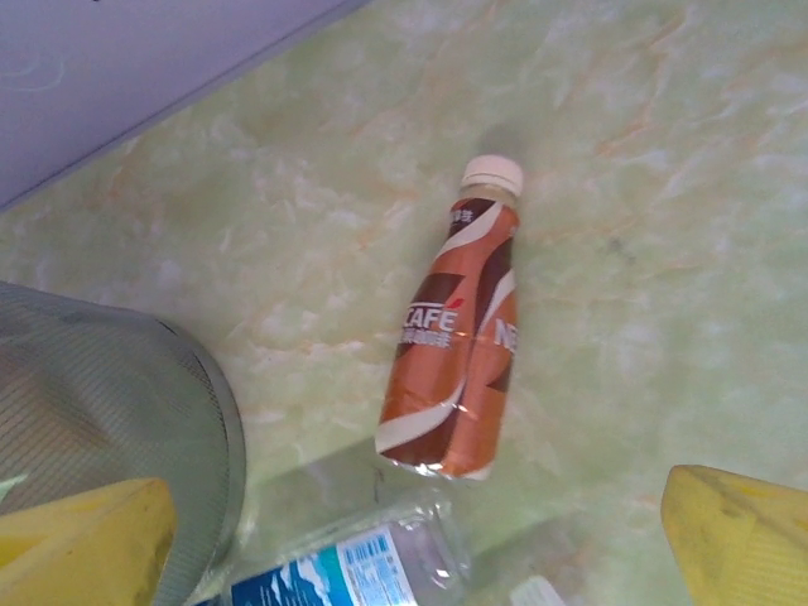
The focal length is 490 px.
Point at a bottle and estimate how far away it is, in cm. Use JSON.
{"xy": [447, 388], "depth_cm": 22.0}
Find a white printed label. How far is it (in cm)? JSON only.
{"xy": [376, 581], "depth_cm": 22.2}
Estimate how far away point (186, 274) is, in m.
0.342
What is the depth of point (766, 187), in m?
0.249
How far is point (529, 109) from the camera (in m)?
0.290
